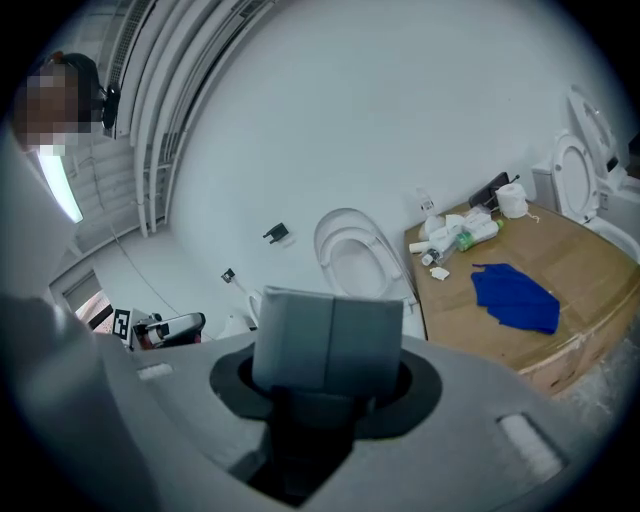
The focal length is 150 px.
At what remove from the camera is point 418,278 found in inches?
18.95

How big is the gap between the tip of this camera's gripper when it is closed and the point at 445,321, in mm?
361

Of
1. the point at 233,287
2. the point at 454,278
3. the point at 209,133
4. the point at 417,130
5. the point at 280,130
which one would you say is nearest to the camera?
the point at 454,278

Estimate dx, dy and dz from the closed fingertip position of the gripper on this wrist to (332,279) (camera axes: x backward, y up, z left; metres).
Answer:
(-0.638, -0.078, -0.055)

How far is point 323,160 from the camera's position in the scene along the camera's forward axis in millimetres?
820

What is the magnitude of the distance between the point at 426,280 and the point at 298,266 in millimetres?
1006

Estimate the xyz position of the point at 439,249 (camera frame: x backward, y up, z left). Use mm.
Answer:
(-455, 13, -410)

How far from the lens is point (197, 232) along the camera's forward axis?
1.672 m

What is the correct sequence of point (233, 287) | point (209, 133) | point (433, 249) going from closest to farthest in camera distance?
point (433, 249), point (209, 133), point (233, 287)

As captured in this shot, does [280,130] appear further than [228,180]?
No

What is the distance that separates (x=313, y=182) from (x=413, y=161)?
59.1 cm

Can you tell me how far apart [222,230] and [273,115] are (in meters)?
1.216

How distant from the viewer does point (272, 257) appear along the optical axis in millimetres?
1340

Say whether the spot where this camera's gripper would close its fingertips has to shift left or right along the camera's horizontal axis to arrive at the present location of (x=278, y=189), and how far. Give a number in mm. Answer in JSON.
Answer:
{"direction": "left", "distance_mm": 310}

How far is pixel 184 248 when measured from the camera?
2.058 m

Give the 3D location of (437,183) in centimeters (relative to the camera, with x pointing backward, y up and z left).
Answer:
(-64.1, 36.7, -60.3)

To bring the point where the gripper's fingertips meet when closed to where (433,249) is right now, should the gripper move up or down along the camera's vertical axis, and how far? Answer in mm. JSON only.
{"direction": "up", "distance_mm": 66}

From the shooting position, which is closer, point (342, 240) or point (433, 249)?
point (433, 249)

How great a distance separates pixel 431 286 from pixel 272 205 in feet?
3.604

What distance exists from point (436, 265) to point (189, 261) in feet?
10.691

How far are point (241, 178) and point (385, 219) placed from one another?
1.137 metres

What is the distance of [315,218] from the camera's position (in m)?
1.016

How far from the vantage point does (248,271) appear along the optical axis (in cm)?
158.1

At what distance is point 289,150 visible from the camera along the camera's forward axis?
85.5cm

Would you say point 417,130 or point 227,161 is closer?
point 417,130

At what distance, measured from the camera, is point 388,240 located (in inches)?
24.07

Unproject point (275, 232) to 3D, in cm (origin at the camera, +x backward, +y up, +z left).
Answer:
(-112.8, 16.0, 36.5)
